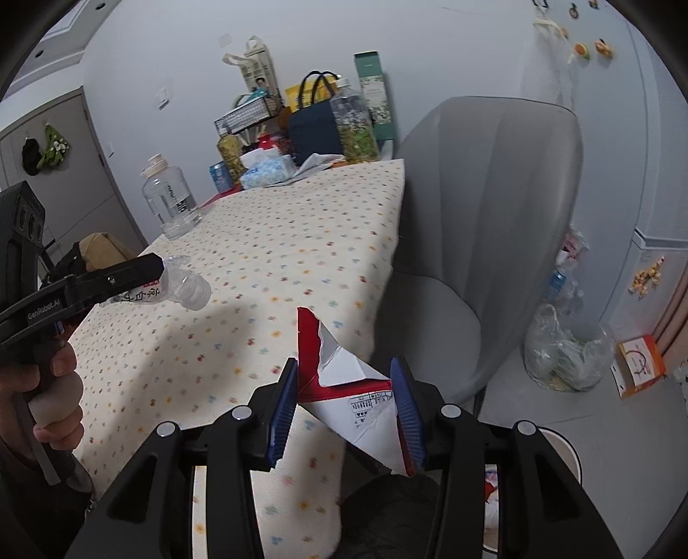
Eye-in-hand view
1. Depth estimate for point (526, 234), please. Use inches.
12.2 inches
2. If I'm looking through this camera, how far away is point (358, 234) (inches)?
12.7 inches
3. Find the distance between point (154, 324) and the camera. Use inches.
11.6 inches
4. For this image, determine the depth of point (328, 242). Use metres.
0.324 metres
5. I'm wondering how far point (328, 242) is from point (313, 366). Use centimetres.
22.0 centimetres
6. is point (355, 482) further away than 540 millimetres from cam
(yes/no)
yes
